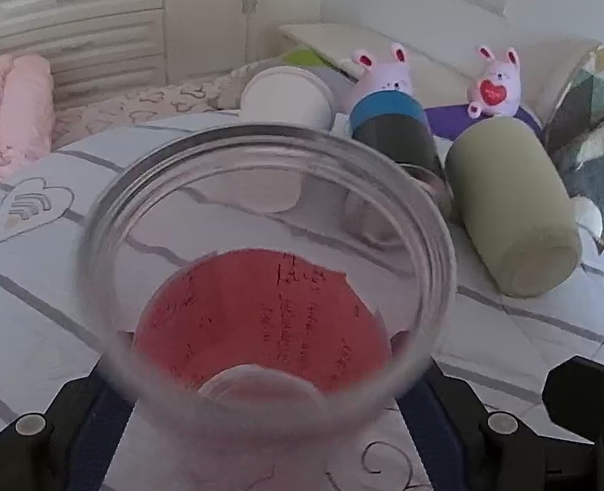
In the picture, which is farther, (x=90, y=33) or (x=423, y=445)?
(x=90, y=33)

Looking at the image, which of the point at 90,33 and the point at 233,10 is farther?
the point at 233,10

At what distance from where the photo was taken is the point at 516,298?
0.24m

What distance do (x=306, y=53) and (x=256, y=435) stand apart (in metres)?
1.47

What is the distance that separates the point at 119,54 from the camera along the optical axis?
1592 mm

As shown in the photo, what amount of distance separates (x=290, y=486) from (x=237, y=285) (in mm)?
94

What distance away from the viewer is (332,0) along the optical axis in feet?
5.90

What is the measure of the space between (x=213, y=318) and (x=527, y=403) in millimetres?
169

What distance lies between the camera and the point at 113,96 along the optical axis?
169.4cm

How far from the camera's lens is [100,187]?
27.8 centimetres

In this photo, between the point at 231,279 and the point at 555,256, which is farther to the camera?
the point at 555,256

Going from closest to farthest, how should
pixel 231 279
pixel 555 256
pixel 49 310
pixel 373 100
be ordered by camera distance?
pixel 231 279, pixel 49 310, pixel 555 256, pixel 373 100

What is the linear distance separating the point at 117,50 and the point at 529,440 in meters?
1.93

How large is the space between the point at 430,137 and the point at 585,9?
1020mm

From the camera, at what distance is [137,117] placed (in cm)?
124.0

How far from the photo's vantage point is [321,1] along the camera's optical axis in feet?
6.15

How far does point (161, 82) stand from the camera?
5.839 feet

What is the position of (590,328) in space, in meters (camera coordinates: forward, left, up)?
(0.229, -0.190, -0.056)

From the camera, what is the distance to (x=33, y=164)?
293 millimetres

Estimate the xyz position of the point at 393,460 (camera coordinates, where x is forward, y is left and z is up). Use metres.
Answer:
(0.166, -0.041, -0.093)

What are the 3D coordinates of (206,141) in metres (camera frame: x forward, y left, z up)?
(0.090, 0.021, 0.023)

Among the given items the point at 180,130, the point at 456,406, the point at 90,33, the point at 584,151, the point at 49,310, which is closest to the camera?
the point at 456,406

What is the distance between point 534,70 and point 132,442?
1.30 meters
